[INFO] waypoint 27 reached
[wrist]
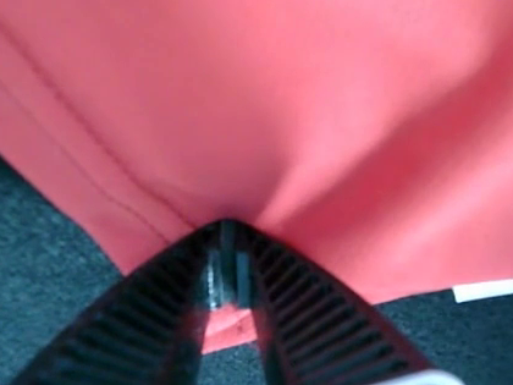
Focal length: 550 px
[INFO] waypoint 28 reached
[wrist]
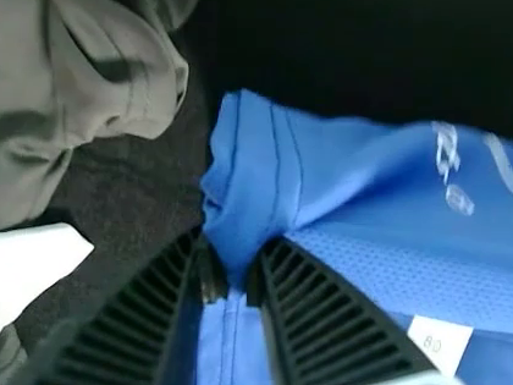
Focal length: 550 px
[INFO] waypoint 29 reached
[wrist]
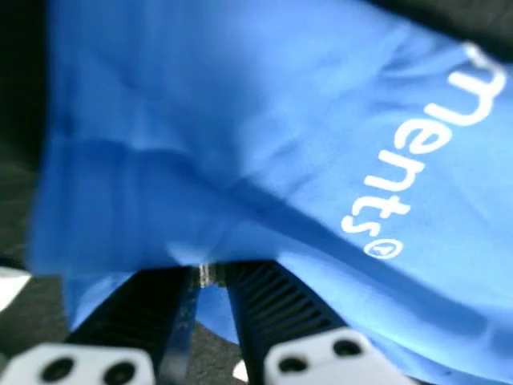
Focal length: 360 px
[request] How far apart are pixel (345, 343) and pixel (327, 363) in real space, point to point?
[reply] 8 millimeters
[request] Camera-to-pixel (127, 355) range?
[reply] 73 millimeters
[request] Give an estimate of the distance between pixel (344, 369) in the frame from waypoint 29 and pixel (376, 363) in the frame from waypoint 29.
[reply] 7 millimeters
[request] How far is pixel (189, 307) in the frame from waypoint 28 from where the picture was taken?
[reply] 109 millimeters
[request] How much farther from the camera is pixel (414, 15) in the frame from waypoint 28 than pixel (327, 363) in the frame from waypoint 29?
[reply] 167 millimeters
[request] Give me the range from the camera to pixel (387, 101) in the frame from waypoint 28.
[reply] 246 millimeters
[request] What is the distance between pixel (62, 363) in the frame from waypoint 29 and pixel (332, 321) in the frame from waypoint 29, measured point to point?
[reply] 59 millimeters
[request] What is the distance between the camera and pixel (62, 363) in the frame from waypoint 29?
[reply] 73 millimeters
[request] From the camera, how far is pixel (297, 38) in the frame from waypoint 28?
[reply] 250 millimeters
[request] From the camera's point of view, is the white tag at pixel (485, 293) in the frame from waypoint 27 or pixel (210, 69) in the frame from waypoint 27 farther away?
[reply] The white tag at pixel (485, 293) in the frame from waypoint 27
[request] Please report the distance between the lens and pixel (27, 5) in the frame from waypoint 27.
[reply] 114 millimeters
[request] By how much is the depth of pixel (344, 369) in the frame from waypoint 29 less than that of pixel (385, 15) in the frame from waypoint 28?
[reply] 171 millimeters
